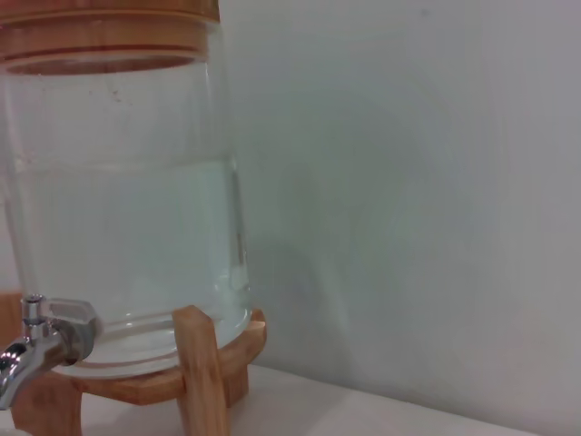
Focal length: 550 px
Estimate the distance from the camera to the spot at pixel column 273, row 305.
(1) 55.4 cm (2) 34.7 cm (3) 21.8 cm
(1)
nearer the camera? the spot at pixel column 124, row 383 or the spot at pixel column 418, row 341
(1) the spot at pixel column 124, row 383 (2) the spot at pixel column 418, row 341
(1)
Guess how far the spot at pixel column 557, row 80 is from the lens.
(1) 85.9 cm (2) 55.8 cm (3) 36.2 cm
(3)
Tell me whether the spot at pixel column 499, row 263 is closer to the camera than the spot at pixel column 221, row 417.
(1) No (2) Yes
(1)
